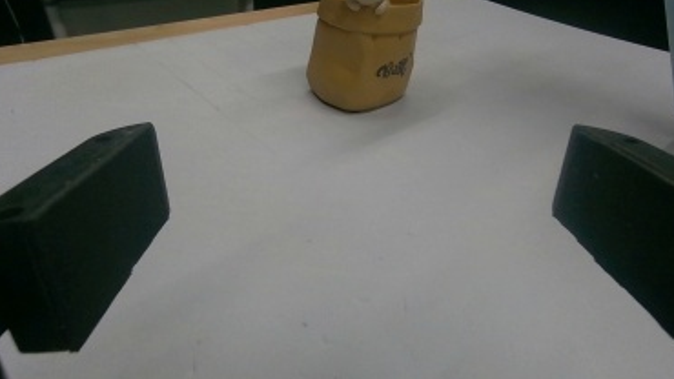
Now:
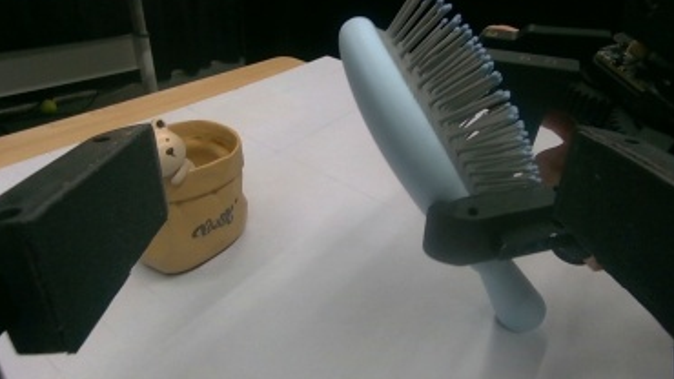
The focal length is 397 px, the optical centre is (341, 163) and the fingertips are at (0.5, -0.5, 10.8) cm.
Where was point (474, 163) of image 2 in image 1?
out of view
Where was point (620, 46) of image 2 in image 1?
out of view
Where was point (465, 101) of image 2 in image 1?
out of view
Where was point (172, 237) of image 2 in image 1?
[360, 70]
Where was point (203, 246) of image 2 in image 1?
[380, 89]
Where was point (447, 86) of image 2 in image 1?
out of view
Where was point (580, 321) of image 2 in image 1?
out of view
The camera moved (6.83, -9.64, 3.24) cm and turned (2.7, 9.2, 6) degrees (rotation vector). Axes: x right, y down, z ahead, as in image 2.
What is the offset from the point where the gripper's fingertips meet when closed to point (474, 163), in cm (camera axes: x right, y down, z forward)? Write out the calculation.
Match in image 1: out of view, so can't triangulate
Estimated depth: about 12.3 cm
Right of the camera = (x - centre x) * depth / focal length = (474 - 341) * 12.3 / 397 = 4.1 cm
Down from the camera = (y - centre y) * depth / focal length = (163 - 163) * 12.3 / 397 = 0.0 cm
From the fingertips = (right, down, depth) - fingertips = (4.1, 0.0, 12.3) - (0.5, -0.5, 10.8) = (3.6, 0.5, 1.5) cm
Between the fingers? maybe
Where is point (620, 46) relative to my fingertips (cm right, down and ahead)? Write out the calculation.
Match in image 1: out of view, so can't triangulate
Estimated depth: about 16.1 cm
Right of the camera = (x - centre x) * depth / focal length = (620 - 341) * 16.1 / 397 = 11.3 cm
Down from the camera = (y - centre y) * depth / focal length = (46 - 163) * 16.1 / 397 = -4.7 cm
From the fingertips = (right, down, depth) - fingertips = (11.3, -4.7, 16.1) - (0.5, -0.5, 10.8) = (10.8, -4.2, 5.3) cm
Between the fingers? no
